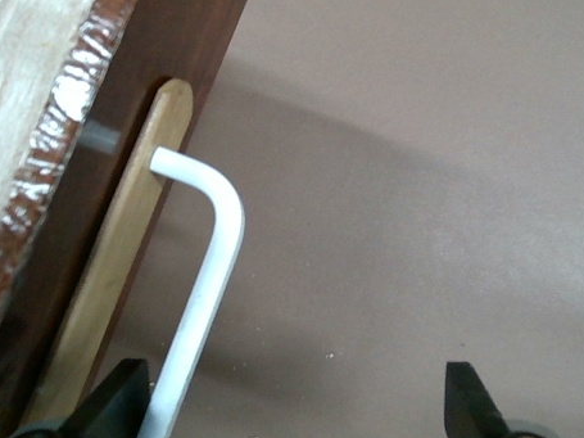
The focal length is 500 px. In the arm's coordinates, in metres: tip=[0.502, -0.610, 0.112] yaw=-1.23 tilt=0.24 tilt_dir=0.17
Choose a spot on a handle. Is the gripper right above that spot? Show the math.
Handle: at (204, 272)
Spot straight below the gripper: (304, 339)
Gap right in the image ~ -0.025 m
Gap up in the image ~ 0.038 m
Image right, in the arm's axes = (cos(yaw), sin(yaw)) = (cos(-1.23), sin(-1.23)) = (0.334, -0.942)
Image up, in the arm's axes = (-sin(yaw), cos(yaw)) = (0.942, 0.334)
Move = gap right * image right + gap up * image up = -0.025 * (0.334, -0.942) + 0.038 * (0.942, 0.334) = (0.027, 0.036) m
Target = tip + move = (0.502, -0.610) + (0.027, 0.036) = (0.529, -0.574) m
Length of the move = sqrt(0.027**2 + 0.036**2) = 0.045 m
Lined up (within 0.02 m)? 0.045 >= 0.02, so no
